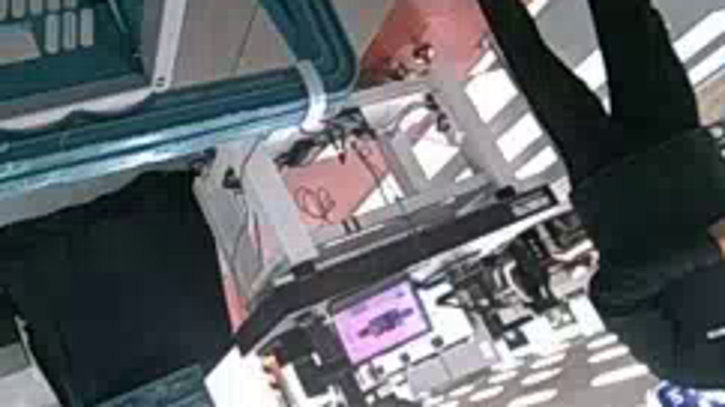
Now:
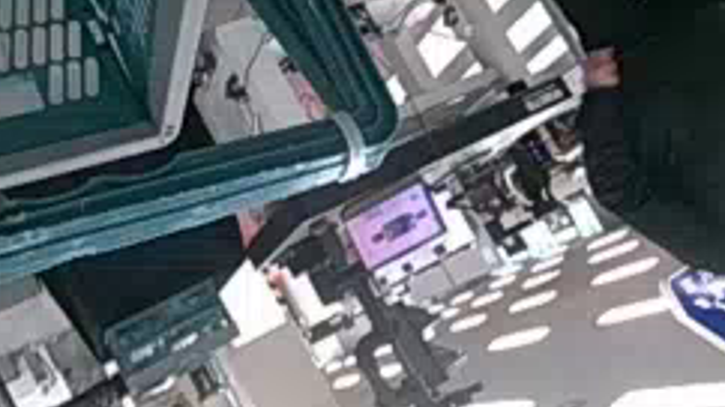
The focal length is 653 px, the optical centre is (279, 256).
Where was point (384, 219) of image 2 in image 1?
[371, 315]
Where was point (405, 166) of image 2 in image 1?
[393, 264]
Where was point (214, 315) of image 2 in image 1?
[198, 401]
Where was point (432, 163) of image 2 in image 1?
[420, 262]
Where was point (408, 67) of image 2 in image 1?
[404, 168]
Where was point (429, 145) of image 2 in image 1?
[419, 244]
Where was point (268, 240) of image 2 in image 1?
[255, 330]
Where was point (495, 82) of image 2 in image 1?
[485, 186]
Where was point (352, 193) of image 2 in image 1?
[338, 288]
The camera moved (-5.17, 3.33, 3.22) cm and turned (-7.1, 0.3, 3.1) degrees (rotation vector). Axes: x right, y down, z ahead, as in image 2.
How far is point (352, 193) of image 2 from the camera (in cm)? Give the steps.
In image 1: (338, 288)
Lens distortion: small
With the camera's turn undone = (338, 288) rotated by (7.1, -0.3, -3.1) degrees = (334, 204)
Disparity in x = 334 − 352 = -18 px
Pixels from centre = 334 − 279 = 55 px
Depth = (focal length × move right − pixels from centre × move ahead) ÷ disparity = (653 × (-5.17) − 55 × 3.22) ÷ (-18) = (-3376.01 − 177.1) ÷ (-18) = -3553.11 ÷ (-18) = 197.4 cm
